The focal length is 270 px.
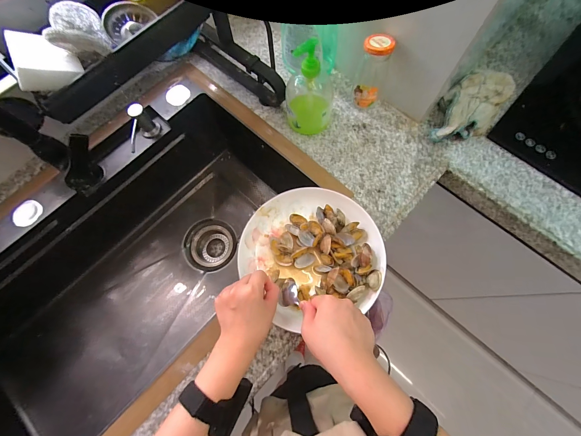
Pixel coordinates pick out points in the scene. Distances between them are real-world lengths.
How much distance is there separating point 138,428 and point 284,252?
1.060 ft

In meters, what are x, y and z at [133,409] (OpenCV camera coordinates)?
(-0.227, 0.277, 0.385)

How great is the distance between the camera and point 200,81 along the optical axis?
567 millimetres

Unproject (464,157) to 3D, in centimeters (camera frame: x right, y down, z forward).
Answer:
(32.4, -11.2, 49.7)

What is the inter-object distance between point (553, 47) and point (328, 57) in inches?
19.32

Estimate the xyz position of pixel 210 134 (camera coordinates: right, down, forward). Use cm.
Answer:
(-19.0, -20.0, 63.8)

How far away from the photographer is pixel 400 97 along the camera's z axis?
1.674 ft

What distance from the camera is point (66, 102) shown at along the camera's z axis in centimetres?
35.3

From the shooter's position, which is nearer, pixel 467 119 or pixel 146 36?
pixel 146 36

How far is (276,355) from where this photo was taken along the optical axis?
15.96 inches

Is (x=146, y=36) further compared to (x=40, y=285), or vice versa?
(x=40, y=285)

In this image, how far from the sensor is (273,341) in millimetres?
411

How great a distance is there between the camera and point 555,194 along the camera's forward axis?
0.468 m

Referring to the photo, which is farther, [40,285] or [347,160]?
[40,285]

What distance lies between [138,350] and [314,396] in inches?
16.55

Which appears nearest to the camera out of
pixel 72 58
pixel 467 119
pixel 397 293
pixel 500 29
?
pixel 72 58

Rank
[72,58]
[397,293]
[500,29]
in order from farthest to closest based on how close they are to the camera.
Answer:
[397,293] > [500,29] > [72,58]

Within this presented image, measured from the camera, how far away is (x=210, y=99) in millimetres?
568

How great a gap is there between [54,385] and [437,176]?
0.903m

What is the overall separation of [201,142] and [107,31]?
278 mm

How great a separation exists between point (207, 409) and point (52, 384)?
1.775 ft

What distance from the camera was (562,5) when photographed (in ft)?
1.973

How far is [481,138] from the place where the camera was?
508 millimetres
